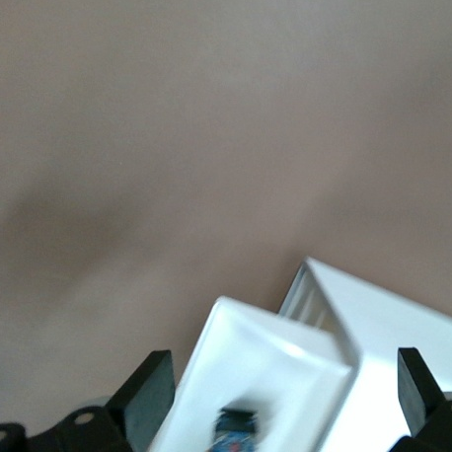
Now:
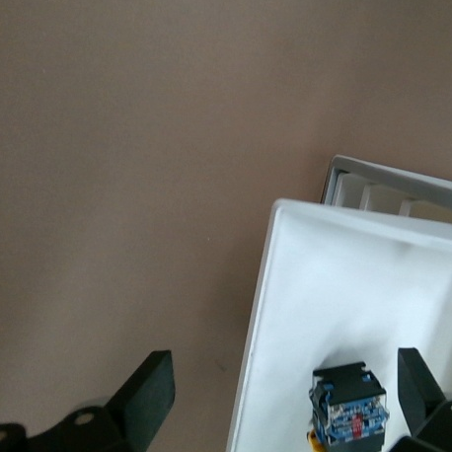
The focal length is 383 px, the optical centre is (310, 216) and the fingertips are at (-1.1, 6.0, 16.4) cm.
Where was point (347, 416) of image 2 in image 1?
[230, 440]
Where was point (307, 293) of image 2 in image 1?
[227, 357]
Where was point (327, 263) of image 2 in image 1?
[242, 342]
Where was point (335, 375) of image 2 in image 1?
[232, 414]
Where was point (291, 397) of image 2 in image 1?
[203, 419]
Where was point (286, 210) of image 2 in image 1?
[222, 305]
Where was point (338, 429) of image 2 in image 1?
[222, 447]
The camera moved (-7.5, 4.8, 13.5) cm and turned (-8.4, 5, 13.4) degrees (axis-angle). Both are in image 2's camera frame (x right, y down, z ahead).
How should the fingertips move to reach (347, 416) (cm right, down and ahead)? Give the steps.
Same point in image 1: (230, 440)
Lens distortion: small
With the camera's turn undone = (230, 440) rotated by (8.4, -5, -13.4) degrees = (247, 388)
Shift in x = 247 − 347 = -100 px
Pixels from centre = 247 − 310 = -63 px
Depth = (focal length × move right − pixels from centre × move ahead) / shift = (383 × (-7.5) − (-63) × 13.5) / (-100) = (-2872.5 − (-850.5)) / (-100) = -2022 / (-100) = 20.2 cm
Right of the camera = (x − centre x) × depth / focal length = (347 − 310) × 20.2 / 383 = 2.0 cm
Down from the camera = (y − centre y) × depth / focal length = (416 − 216) × 20.2 / 383 = 10.5 cm
From the fingertips = (right, down, depth) − fingertips = (2.0, 10.5, 20.2) − (-1.1, 6.0, 16.4) = (3.1, 4.5, 3.8) cm
If I closed now, would that point be between the fingertips? no
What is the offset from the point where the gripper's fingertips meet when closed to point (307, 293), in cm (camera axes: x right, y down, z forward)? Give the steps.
Same point in image 1: (227, 357)
Lens distortion: small
With the camera's turn undone = (227, 357) rotated by (8.4, -5, -13.4) degrees = (224, 317)
Shift in x = 224 − 307 = -83 px
Pixels from centre = 224 − 310 = -86 px
Depth = (focal length × move right − pixels from centre × move ahead) / shift = (383 × (-7.5) − (-86) × 13.5) / (-83) = (-2872.5 − (-1161)) / (-83) = -1711.5 / (-83) = 20.6 cm
Right of the camera = (x − centre x) × depth / focal length = (307 − 310) × 20.6 / 383 = -0.2 cm
Down from the camera = (y − centre y) × depth / focal length = (293 − 216) × 20.6 / 383 = 4.1 cm
From the fingertips = (right, down, depth) − fingertips = (-0.2, 4.1, 20.6) − (-1.1, 6.0, 16.4) = (0.9, -1.9, 4.2) cm
If I closed now, would that point be between the fingertips? no
